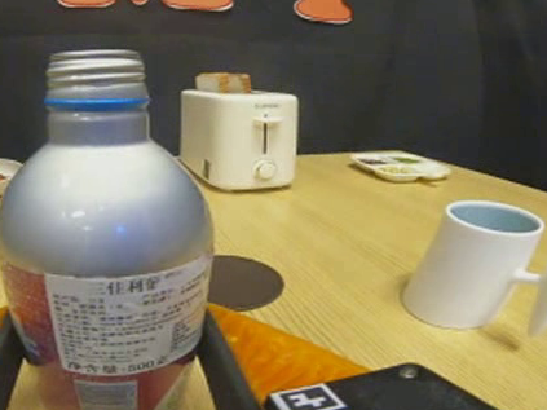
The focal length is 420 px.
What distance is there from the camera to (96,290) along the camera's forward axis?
0.299ft

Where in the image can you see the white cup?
(472, 263)

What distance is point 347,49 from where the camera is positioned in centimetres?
81.8

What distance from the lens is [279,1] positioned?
734 mm

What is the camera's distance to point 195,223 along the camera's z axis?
106 millimetres

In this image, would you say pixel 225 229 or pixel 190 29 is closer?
pixel 225 229

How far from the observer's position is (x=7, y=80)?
0.629 m

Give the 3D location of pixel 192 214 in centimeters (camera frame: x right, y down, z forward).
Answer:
(-2.0, 0.3, 10.5)

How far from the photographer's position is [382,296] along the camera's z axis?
296 mm

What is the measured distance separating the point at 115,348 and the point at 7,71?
2.469ft

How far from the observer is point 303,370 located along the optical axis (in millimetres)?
106

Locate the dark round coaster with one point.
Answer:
(245, 282)

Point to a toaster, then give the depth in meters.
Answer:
(237, 137), 0.485 meters

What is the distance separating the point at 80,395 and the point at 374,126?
88.7 cm

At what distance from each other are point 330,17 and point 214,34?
24.9cm

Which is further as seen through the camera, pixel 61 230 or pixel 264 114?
pixel 264 114

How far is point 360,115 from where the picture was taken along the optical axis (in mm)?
888

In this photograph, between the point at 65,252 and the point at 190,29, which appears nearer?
the point at 65,252

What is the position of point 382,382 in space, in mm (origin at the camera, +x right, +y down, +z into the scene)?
(31, 47, 91)

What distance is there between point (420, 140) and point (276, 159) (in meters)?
0.581

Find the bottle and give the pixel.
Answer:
(105, 251)
